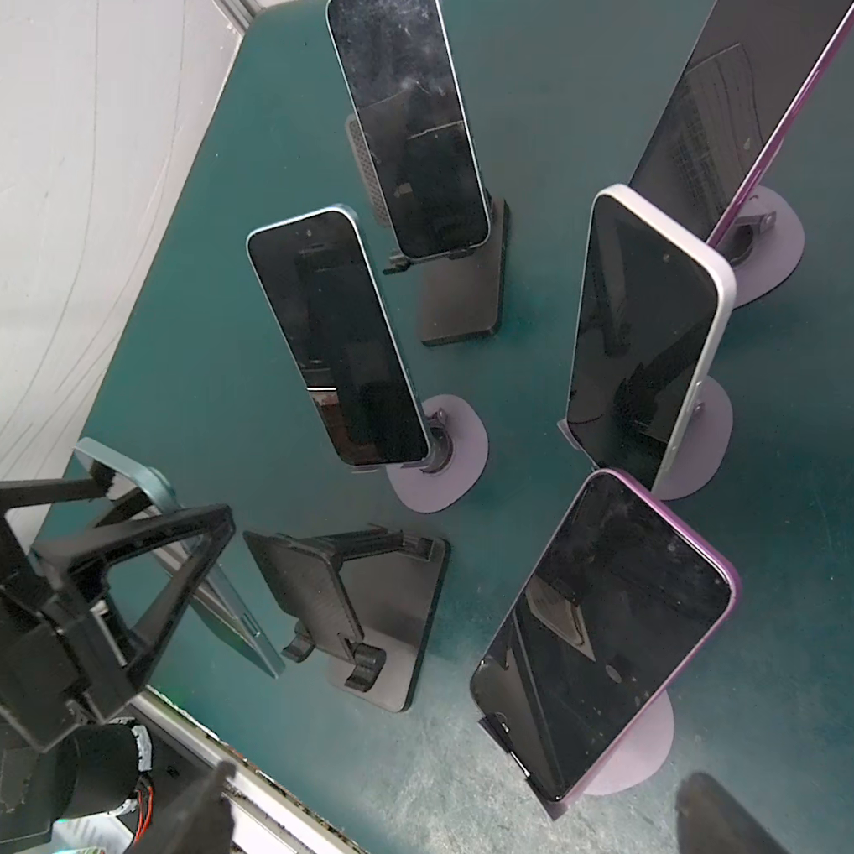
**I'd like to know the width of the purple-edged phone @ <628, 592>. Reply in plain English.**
My estimate is 69 mm.

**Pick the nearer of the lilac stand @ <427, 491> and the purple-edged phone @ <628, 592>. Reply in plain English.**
The purple-edged phone is the nearer one.

